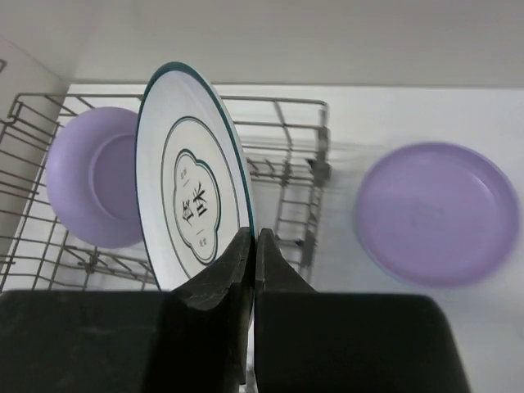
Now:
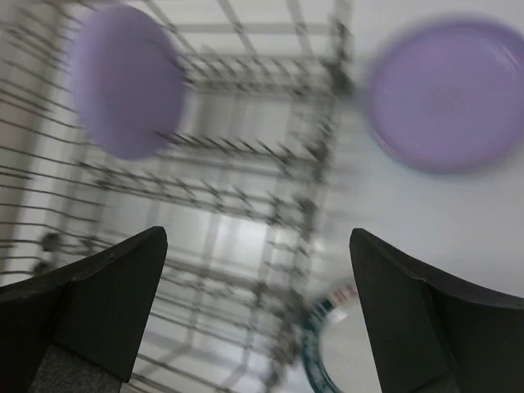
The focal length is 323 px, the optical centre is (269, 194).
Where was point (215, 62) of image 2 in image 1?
hidden
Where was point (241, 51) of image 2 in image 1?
hidden
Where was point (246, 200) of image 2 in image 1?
hidden
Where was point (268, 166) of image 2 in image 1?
hidden
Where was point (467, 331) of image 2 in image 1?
on the gripper
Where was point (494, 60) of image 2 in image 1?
[462, 169]
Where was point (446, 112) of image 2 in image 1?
[421, 214]
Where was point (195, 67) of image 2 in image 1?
hidden
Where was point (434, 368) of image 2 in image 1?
on the gripper
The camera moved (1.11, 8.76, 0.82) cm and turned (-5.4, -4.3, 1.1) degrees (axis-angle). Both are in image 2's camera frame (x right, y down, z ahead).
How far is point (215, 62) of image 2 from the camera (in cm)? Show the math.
Match in image 1: hidden, so can't triangulate
Estimated depth ~ 56.7 cm
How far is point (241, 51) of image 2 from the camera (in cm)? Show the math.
Match in image 1: hidden, so can't triangulate
Estimated depth ~ 55.6 cm
